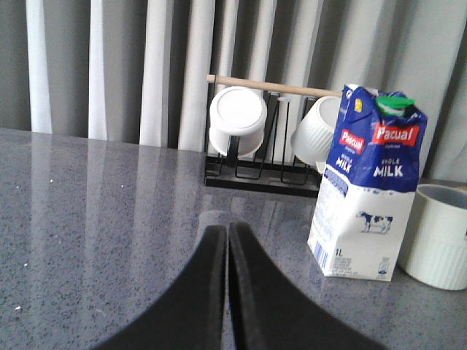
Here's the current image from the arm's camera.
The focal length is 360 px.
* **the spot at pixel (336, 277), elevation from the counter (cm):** 0.0
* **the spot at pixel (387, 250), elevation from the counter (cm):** 4.0
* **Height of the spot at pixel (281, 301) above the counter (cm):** 17.0
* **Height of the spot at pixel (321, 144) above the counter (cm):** 9.5
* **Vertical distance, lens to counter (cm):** 21.6
